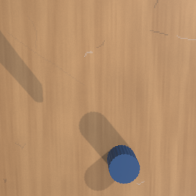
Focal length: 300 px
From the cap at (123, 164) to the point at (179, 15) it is 9.8 cm.
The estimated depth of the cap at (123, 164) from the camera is 18.0 cm.
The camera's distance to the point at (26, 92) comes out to 19.2 cm.
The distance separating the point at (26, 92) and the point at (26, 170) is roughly 5.2 cm.
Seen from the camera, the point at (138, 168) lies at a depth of 18.0 cm.
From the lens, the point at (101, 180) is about 20.1 cm away.
